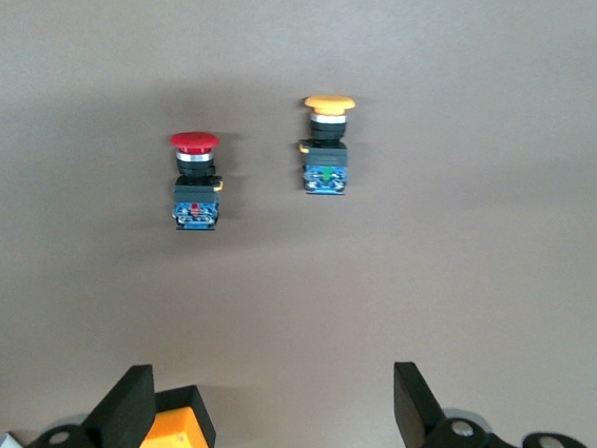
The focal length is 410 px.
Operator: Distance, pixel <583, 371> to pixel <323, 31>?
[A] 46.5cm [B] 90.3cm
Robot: [A]
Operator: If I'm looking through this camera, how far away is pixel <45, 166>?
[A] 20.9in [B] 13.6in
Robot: [B]
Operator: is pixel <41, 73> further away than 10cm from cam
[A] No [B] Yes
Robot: [B]
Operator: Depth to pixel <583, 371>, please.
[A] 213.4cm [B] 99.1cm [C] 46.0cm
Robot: [C]
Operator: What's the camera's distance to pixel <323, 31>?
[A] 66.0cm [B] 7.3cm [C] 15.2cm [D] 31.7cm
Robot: [D]
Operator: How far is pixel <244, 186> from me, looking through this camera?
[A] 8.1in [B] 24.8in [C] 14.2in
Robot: [C]
